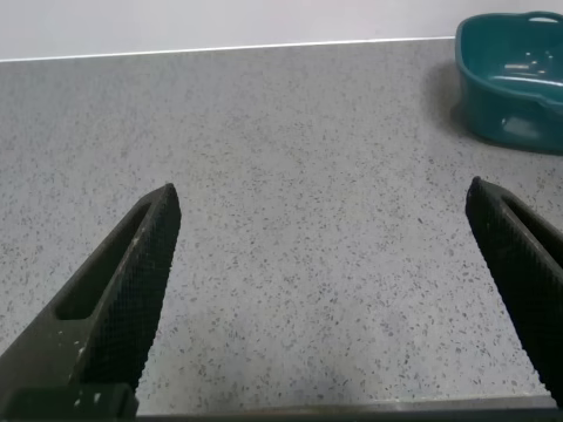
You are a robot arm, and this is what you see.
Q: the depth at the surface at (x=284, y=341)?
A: Estimated at 0.283 m.
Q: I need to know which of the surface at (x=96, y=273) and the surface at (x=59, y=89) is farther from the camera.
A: The surface at (x=59, y=89) is deeper.
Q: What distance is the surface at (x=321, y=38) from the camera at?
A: Somewhere near 0.587 m.
